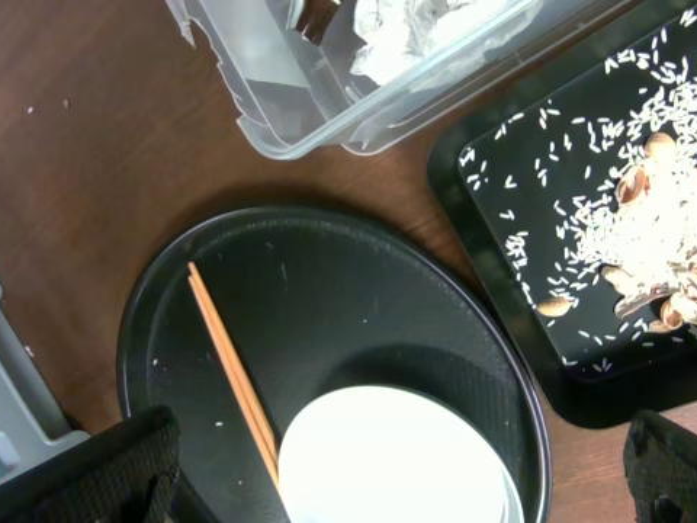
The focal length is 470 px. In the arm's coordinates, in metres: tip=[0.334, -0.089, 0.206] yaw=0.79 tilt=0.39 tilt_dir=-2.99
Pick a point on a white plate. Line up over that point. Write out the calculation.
White plate: pixel (385, 459)
Where the gripper would land: (509, 252)
Error right in the picture: about -0.081 m
Error up in the picture: about -0.160 m
Picture right, in the arm's axes = (cos(yaw), sin(yaw)) = (cos(0.79), sin(0.79)) = (0.704, 0.710)
Picture up, in the arm's axes = (-sin(yaw), cos(yaw)) = (-0.710, 0.704)
Move = error right * picture right + error up * picture up = -0.081 * (0.704, 0.710) + (-0.160) * (-0.710, 0.704) = (0.057, -0.170) m
Target = tip + move = (0.334, -0.089) + (0.057, -0.170) = (0.391, -0.259) m
Length of the move = sqrt(0.057^2 + (-0.170)^2) = 0.179 m
Already lined up (within 0.02 m)? 0.179 >= 0.02, so no
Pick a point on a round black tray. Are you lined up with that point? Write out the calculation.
Round black tray: pixel (347, 313)
Where the gripper would land: (509, 252)
Error right in the picture: about -0.111 m
Error up in the picture: about -0.050 m
Picture right, in the arm's axes = (cos(yaw), sin(yaw)) = (cos(0.79), sin(0.79)) = (0.704, 0.710)
Picture up, in the arm's axes = (-sin(yaw), cos(yaw)) = (-0.710, 0.704)
Move = error right * picture right + error up * picture up = -0.111 * (0.704, 0.710) + (-0.050) * (-0.710, 0.704) = (-0.043, -0.114) m
Target = tip + move = (0.334, -0.089) + (-0.043, -0.114) = (0.291, -0.203) m
Length of the move = sqrt((-0.043)^2 + (-0.114)^2) = 0.122 m
Lined up (within 0.02 m)? 0.122 >= 0.02, so no
